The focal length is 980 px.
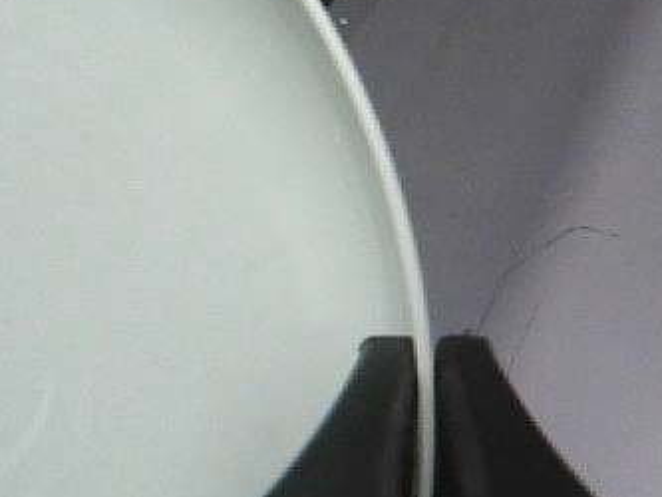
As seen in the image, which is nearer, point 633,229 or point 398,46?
point 633,229

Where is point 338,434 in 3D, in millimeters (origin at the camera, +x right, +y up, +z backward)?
(1, -17, -94)

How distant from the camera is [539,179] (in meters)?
1.64

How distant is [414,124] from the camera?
177.1 cm

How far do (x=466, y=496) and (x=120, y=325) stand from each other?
102mm

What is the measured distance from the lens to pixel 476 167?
5.516ft

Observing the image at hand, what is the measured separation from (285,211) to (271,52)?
28mm

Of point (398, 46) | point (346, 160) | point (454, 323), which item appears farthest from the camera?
point (398, 46)

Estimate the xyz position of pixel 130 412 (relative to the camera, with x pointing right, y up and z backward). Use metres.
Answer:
(-0.034, -0.027, -0.175)

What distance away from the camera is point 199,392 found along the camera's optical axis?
0.562 feet

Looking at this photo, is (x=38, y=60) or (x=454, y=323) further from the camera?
(x=454, y=323)

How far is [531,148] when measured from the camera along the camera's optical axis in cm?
168.7

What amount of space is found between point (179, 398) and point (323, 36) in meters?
0.07

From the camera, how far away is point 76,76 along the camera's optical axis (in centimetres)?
17.7

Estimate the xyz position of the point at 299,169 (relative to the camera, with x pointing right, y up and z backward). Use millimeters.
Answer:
(-5, 13, -168)

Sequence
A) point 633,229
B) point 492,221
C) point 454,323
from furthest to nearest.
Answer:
point 492,221 > point 454,323 > point 633,229

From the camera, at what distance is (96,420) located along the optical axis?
0.18 meters

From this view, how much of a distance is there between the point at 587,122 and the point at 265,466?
163.0 cm

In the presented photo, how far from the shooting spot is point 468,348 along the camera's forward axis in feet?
0.36

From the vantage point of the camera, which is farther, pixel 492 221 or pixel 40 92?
pixel 492 221

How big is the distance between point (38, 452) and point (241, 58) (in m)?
0.08

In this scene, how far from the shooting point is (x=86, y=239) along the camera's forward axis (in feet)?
0.58

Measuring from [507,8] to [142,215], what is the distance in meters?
1.86
